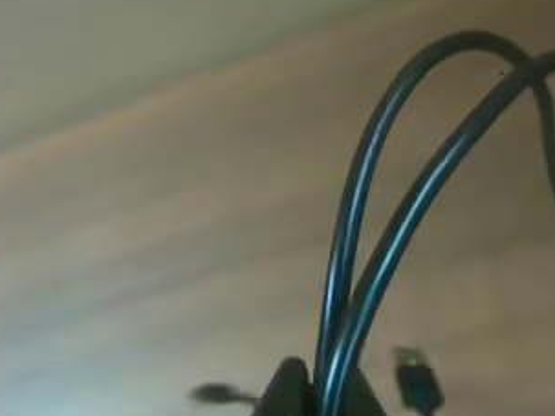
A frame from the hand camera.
**How far does the camera sit from the spot at pixel (171, 147)? Report lengths in centimetres.**
The depth is 58 centimeters.

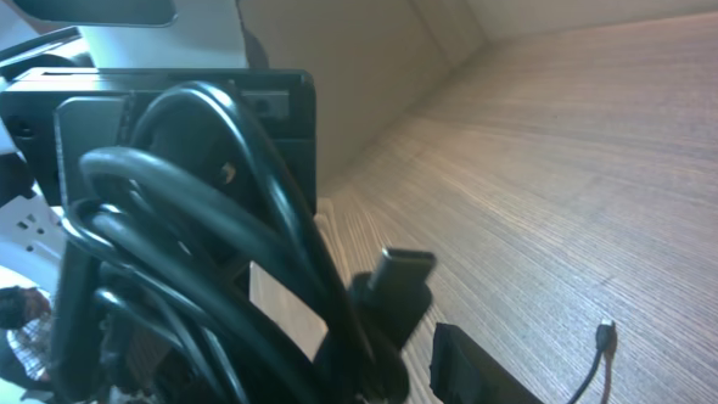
**How far does the camera sit from the spot at pixel (414, 161)? Report lengths in centimetres.**
The depth is 74 centimeters.

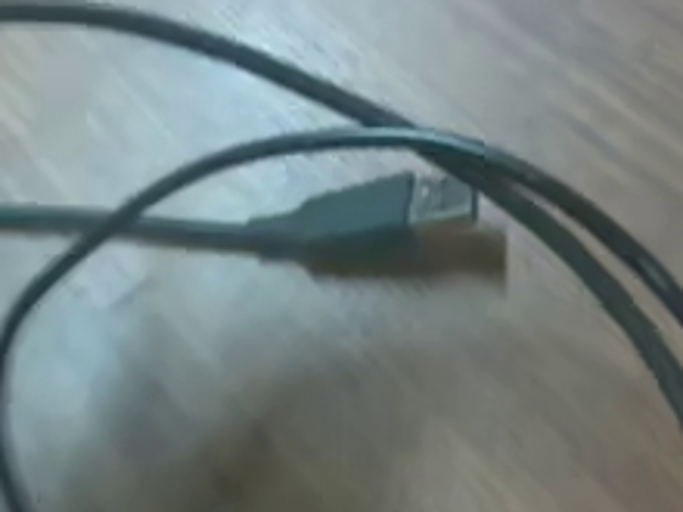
**How far does the camera sit from the spot at pixel (221, 122)? Report lengths in centimetres.**
The depth is 24 centimeters.

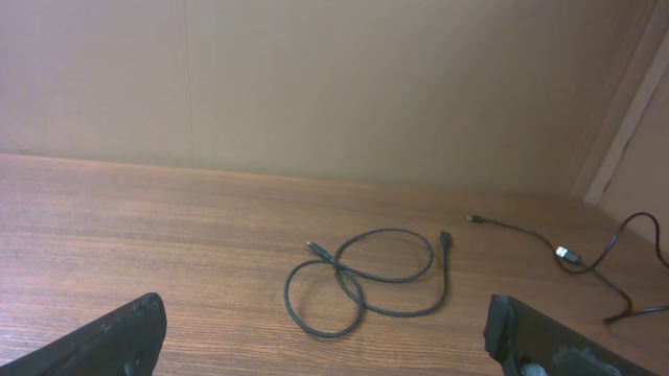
**How far does the camera sit from the spot at pixel (467, 184)? Report lengths in centimetres.**
The depth is 66 centimeters.

